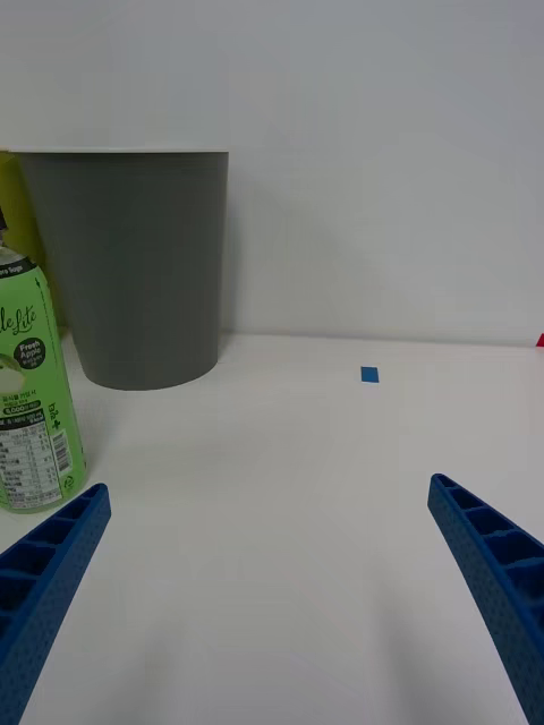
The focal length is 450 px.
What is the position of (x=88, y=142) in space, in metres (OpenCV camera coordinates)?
(-0.211, -0.265, 0.521)

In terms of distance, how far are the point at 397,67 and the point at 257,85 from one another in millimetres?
147

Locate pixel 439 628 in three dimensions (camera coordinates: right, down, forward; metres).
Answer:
(0.091, 0.139, 0.234)

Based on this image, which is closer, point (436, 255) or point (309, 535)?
point (309, 535)

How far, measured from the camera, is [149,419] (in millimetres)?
416

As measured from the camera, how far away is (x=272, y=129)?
19.51 inches

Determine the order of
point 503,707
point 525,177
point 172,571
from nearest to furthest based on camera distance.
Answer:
point 503,707
point 172,571
point 525,177

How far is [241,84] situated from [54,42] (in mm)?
209

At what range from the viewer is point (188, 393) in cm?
46.3

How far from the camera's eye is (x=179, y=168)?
0.372m

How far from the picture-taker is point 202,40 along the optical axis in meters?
0.463

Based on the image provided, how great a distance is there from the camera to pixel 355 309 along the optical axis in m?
0.585

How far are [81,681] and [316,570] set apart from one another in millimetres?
134

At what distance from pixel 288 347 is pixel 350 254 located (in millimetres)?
139

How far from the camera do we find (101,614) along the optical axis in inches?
9.38

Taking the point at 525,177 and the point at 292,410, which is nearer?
the point at 292,410

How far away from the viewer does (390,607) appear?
0.802 feet

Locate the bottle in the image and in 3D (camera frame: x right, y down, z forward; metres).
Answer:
(32, 420), at (-0.147, 0.034, 0.276)
